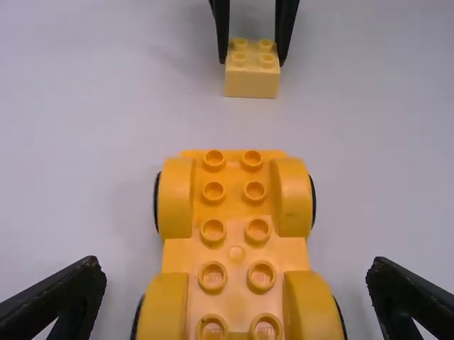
Is the pale-yellow plastic block at 252,69 within 4 cm of the gripper's line of approach? (Y/N)

N

Tell me the along-axis distance from the gripper's tips to the pale-yellow plastic block at 252,69. In centimeters, please. Round it. Answer in a sentence.

That'd be 10 cm.

